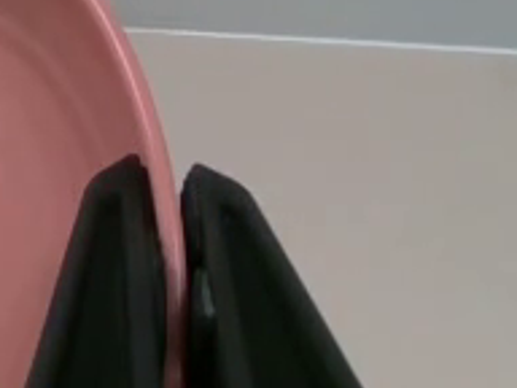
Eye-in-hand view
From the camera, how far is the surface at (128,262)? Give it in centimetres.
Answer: 9.9 centimetres, roughly.
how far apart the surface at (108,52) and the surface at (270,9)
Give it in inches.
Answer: About 25.9 inches apart.
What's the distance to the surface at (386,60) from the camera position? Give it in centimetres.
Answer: Approximately 70.0 centimetres.
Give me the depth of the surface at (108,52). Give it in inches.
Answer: 4.7 inches or so.
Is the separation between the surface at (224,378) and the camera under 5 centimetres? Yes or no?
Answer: no
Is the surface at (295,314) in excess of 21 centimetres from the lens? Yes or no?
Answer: no
